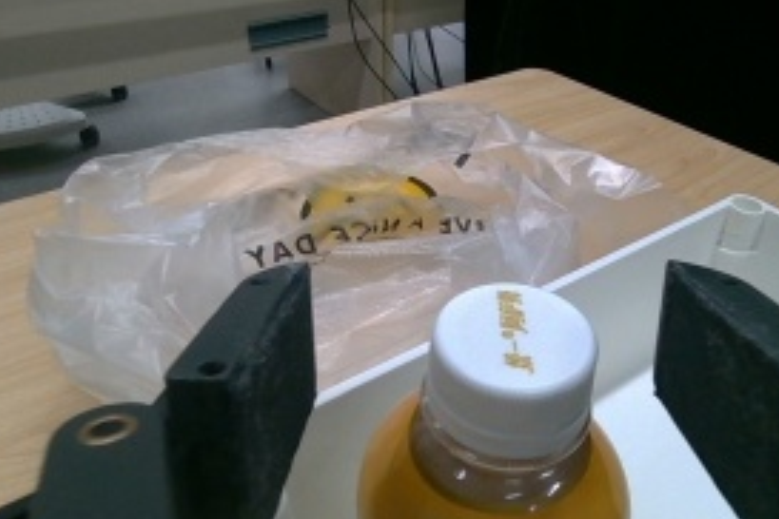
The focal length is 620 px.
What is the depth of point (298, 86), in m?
2.14
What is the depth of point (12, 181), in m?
1.63
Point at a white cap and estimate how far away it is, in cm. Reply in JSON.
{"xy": [512, 340], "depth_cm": 8.9}
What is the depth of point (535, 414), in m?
0.10
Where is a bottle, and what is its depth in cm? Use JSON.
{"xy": [492, 474], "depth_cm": 11.0}
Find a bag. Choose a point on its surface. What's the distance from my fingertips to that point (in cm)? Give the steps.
Where the fingertips would meet: at (475, 312), depth ≈ 11.4 cm
Bag: at (429, 203), depth ≈ 40.4 cm
Forward = object depth − fingertip depth = 40.4 − 11.4 = 29.0 cm
Right of the fingertips ≈ -0.5 cm
Down from the fingertips ≈ -5.1 cm
Straight-line distance = √(forward² + right² + down²) = √(29.0² + (-0.5)² + (-5.1)²) = 29.4 cm
